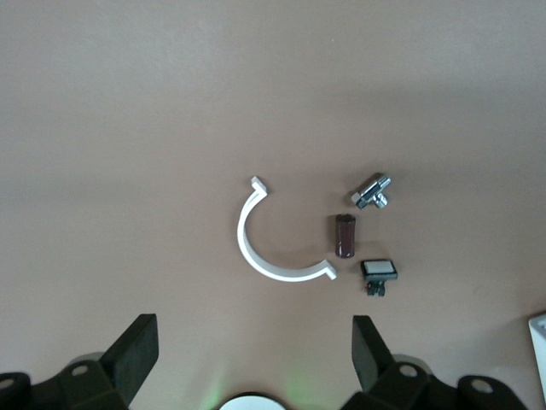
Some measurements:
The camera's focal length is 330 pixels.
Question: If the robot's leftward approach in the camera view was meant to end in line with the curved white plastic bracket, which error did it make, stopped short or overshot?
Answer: Overshot.

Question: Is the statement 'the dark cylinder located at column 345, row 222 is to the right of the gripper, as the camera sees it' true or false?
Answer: True.

